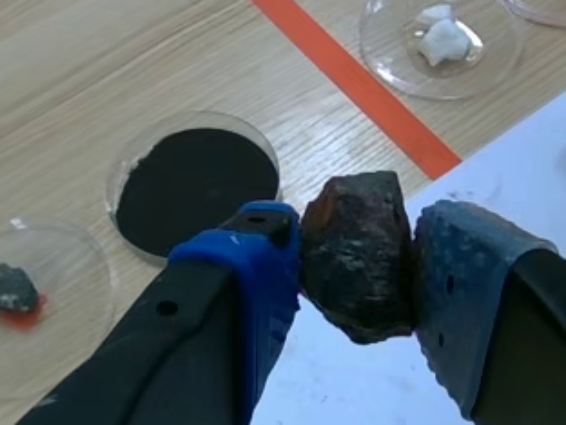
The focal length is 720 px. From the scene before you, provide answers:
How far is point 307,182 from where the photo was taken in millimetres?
368

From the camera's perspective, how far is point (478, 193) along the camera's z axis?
14.01 inches

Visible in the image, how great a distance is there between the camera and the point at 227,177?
1.215ft

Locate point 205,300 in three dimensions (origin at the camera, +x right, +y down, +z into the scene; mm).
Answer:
(-11, 13, 105)

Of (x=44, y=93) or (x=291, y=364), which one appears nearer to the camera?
(x=291, y=364)

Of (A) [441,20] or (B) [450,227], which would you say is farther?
(A) [441,20]

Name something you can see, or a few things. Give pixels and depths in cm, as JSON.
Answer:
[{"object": "iron filings", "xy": [195, 182], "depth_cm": 37.1}, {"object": "mineral", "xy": [356, 255], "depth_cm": 13.9}]

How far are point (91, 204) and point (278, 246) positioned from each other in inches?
10.26

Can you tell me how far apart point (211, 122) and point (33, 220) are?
0.350ft

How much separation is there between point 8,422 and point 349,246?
0.781ft

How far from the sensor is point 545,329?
9.9cm

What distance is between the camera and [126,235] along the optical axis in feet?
1.172

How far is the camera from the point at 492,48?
1.328ft

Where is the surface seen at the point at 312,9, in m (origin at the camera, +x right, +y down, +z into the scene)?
(0.018, -0.121, 0.432)

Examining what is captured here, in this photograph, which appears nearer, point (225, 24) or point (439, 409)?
point (439, 409)

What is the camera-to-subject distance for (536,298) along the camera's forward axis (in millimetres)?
102

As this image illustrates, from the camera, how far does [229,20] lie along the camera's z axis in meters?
0.433

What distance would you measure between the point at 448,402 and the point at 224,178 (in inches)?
6.18
